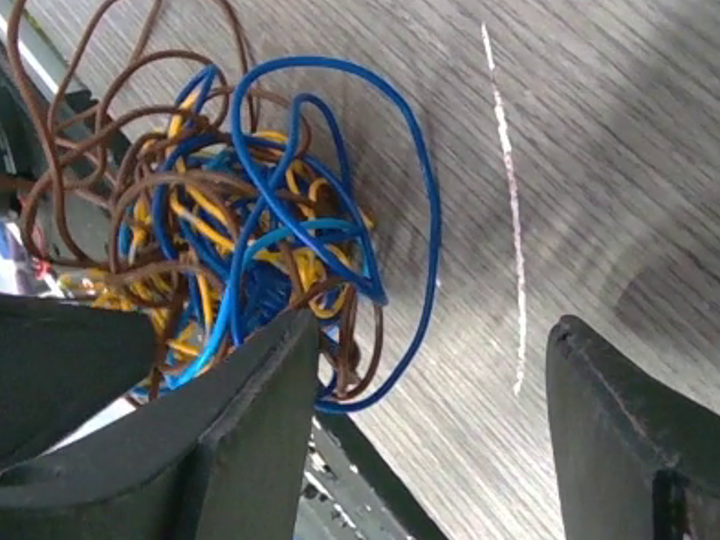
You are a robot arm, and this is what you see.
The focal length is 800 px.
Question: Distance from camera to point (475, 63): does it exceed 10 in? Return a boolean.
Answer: false

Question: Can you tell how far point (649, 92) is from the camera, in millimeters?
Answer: 124 mm

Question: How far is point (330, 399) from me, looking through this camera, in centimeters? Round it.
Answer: 20 cm

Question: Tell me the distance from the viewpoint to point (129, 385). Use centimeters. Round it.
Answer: 16 cm

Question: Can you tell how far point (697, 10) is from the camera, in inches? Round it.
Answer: 4 in

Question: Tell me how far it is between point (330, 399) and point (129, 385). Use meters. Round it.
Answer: 0.05 m

